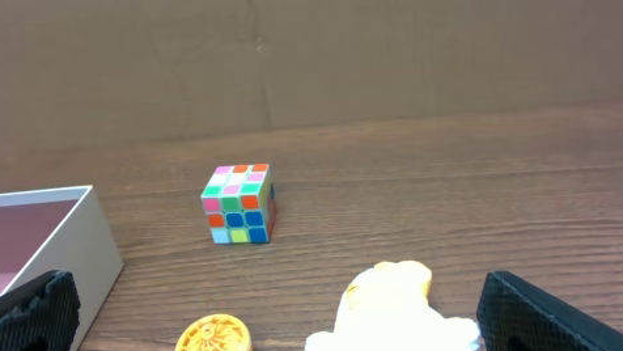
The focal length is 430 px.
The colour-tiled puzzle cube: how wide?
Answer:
6.7 cm
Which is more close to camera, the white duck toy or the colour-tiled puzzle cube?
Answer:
the white duck toy
